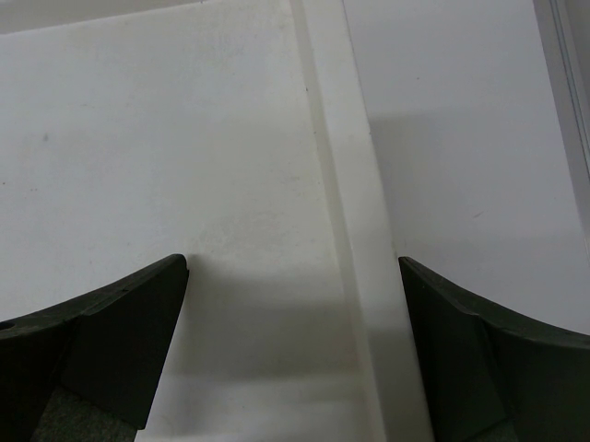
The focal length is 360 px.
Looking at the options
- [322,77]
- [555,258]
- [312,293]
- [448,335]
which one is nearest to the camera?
[448,335]

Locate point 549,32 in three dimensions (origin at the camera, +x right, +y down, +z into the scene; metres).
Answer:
(0.301, -0.227, 0.437)

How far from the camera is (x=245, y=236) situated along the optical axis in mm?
147

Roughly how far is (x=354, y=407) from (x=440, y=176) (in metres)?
0.319

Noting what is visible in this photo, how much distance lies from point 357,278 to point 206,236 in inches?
2.64

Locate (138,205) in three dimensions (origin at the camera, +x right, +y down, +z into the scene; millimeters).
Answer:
(-70, -5, 153)

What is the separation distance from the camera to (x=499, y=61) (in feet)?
1.384

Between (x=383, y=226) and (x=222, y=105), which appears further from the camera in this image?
(x=222, y=105)

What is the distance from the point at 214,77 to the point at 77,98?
0.206 feet

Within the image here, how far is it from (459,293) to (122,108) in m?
0.155

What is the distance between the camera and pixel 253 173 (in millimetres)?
151

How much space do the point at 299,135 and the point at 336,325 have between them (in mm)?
80

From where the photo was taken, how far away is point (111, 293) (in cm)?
10.1

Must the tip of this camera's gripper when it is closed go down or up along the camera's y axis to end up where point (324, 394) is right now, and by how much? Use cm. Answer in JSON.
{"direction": "down", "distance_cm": 4.9}

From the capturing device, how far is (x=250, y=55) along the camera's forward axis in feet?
0.527

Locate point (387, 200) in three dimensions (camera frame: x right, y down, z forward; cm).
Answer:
(9.3, -2.0, 39.9)

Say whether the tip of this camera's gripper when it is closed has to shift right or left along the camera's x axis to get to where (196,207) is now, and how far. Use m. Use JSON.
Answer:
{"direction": "left", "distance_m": 0.038}

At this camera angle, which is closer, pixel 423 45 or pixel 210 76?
pixel 210 76

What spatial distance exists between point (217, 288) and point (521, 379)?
0.359ft

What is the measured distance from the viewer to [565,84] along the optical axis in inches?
16.79

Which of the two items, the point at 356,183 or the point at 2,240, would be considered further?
the point at 2,240

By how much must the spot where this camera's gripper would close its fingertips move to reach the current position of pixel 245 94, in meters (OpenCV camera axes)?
(-0.019, -0.073, 0.008)

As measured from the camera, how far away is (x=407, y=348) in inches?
4.18

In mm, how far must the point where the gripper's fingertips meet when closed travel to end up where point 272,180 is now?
36

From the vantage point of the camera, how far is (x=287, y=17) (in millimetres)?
163

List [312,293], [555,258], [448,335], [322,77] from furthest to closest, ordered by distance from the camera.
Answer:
[555,258] > [312,293] > [322,77] > [448,335]

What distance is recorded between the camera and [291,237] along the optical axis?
147 mm
